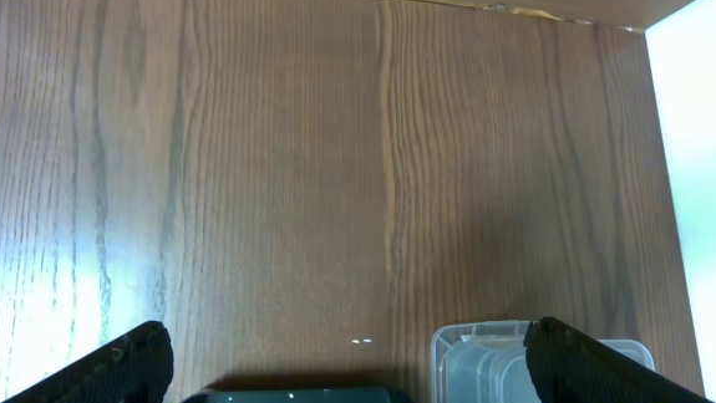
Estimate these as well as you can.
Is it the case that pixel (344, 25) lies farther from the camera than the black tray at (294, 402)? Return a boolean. true
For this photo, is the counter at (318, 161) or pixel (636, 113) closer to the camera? Going with the counter at (318, 161).
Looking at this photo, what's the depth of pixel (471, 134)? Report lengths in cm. Estimated at 42.7 centimetres.
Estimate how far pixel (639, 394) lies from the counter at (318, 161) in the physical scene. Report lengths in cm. Just about 33.6 centimetres.
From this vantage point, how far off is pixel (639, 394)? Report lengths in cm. It's roughly 6.3 centimetres from the lens.
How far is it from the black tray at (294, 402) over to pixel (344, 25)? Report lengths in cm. Roughly 36.0 centimetres in a straight line.
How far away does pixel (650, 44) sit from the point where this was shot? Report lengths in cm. Pixel (650, 44) sits about 50.5 centimetres away.
